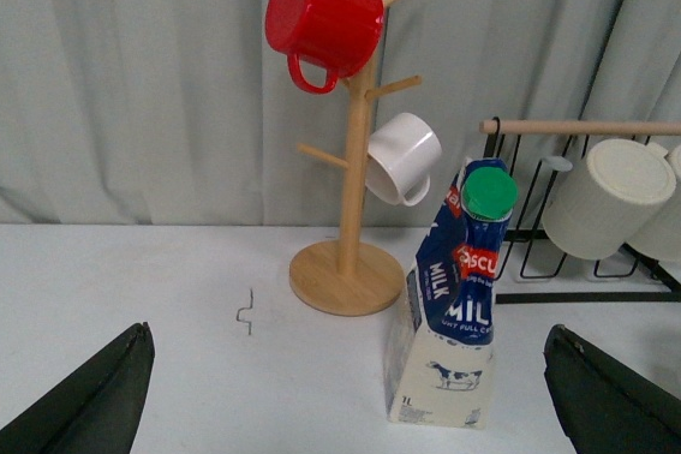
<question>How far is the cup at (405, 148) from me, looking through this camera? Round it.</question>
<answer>46 centimeters.</answer>
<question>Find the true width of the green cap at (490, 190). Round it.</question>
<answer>3 centimeters.</answer>
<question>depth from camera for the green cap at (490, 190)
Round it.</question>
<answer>28 centimeters.</answer>
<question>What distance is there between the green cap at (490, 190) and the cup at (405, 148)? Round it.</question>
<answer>19 centimeters.</answer>
